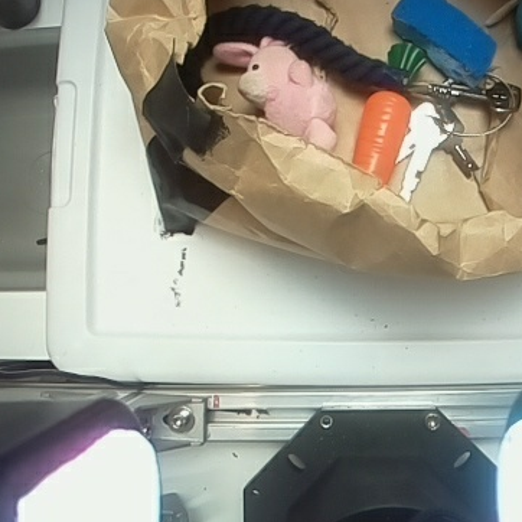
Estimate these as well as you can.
**Compared with the spot now at the image centre, does the blue sponge slip out of the picture earlier or later when the camera turns right?**
later

**Should a gripper that must stay clear of the white lid avoid moving left from the blue sponge, as seen by the camera?**
yes

**If one sentence says the white lid is not left of centre and another says the white lid is not right of centre, which sentence is wrong, the second or the first?**
the second

**Cropping slivers off the image's lower edge, which object is lost sooner, the white lid or the blue sponge?**
the white lid

